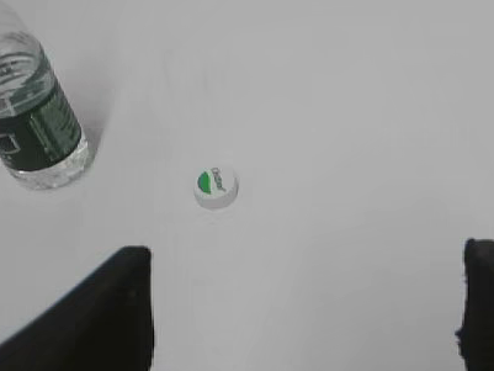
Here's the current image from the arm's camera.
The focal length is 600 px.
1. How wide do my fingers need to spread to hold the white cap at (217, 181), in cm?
around 3 cm
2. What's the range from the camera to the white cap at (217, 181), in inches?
around 17 in
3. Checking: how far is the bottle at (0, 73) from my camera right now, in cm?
around 37 cm
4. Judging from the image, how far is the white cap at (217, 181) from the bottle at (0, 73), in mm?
around 150 mm
